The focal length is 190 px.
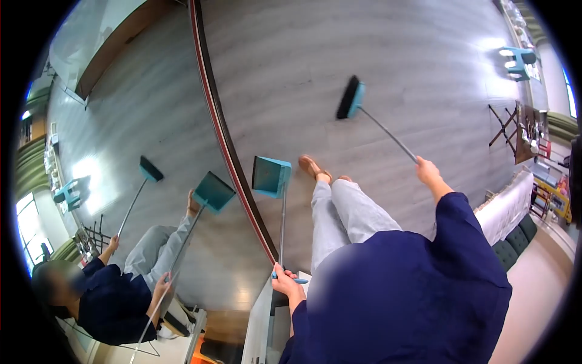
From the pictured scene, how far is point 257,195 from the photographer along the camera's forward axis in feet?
4.033

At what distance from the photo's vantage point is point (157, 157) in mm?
1133

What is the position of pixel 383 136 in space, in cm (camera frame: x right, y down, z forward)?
(55.4, -29.4, 113.8)

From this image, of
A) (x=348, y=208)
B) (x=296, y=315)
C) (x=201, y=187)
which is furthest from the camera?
(x=201, y=187)

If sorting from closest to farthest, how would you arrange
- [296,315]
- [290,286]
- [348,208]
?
1. [296,315]
2. [290,286]
3. [348,208]

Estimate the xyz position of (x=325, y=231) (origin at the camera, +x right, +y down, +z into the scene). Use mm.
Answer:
(95, 195, 696)

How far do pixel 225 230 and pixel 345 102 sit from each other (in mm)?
1302

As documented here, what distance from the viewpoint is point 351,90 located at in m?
1.019

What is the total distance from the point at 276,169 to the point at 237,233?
0.747 m

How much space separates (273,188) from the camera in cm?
110.7

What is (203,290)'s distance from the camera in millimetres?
1625

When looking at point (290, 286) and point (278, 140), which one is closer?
point (290, 286)

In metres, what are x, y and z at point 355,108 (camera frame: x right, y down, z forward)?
(0.333, -0.440, 1.041)

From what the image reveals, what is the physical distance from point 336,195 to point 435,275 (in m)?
0.537

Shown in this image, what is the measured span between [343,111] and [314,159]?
0.362 meters

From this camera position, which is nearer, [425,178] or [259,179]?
[425,178]

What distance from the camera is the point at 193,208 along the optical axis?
118.4 cm

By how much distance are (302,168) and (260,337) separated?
49.87 inches

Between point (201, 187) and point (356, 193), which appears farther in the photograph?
point (201, 187)

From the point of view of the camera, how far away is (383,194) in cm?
128.0

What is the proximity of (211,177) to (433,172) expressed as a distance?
1.181m

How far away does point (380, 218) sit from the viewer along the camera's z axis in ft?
1.775

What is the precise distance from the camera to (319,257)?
0.620m
